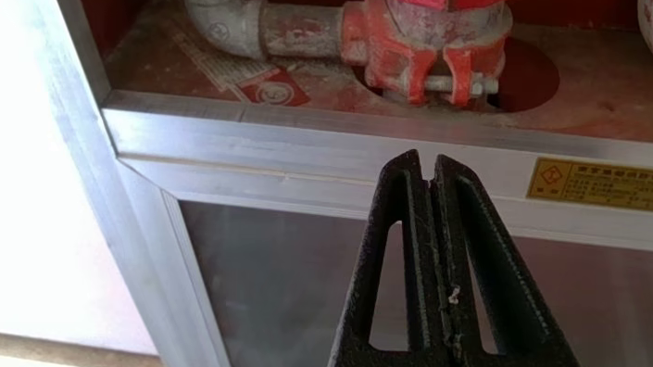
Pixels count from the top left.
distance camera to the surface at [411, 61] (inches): 14
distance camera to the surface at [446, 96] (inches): 14
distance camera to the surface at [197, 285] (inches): 19
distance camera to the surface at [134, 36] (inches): 18
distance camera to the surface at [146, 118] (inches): 15
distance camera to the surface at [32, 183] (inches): 31
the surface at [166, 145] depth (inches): 15
